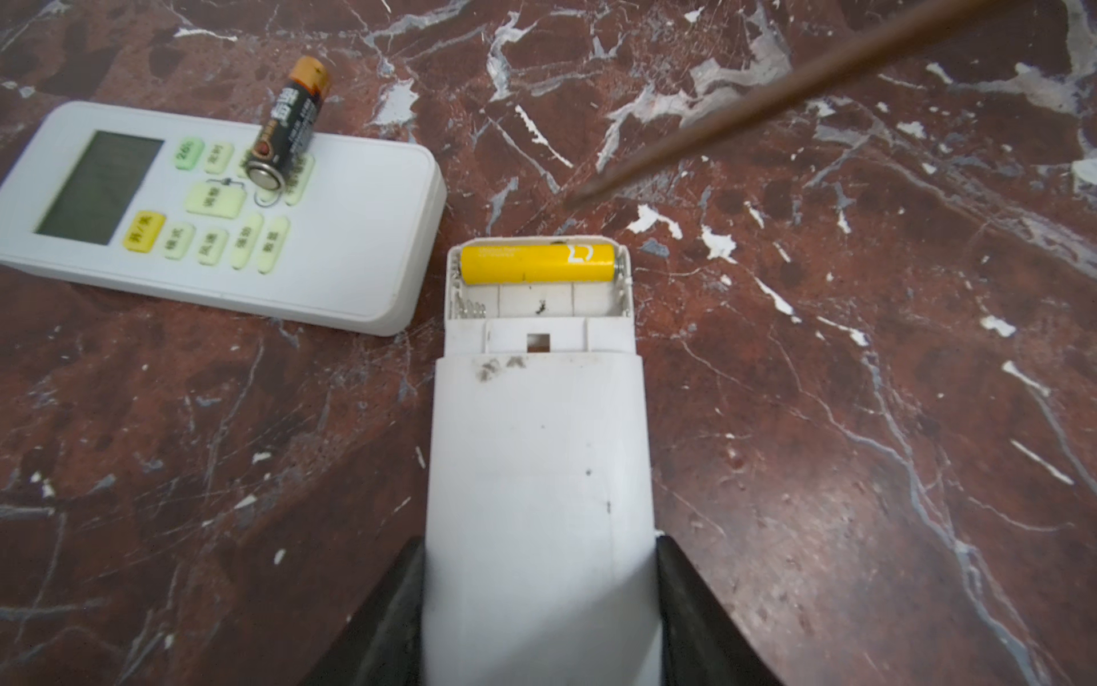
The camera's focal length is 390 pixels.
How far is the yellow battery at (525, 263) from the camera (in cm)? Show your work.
True size ~ 4.2 cm
Opposite edges: (460, 265), (615, 262)
Size in the image = sqrt((615 - 460)**2 + (265 - 262)**2) = 155 px
Depth = focal length * true size / size in the image = 390 * 4.2 / 155 = 10.6 cm
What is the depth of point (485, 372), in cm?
9.2
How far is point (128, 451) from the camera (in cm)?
11.1
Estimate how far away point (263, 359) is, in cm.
11.7
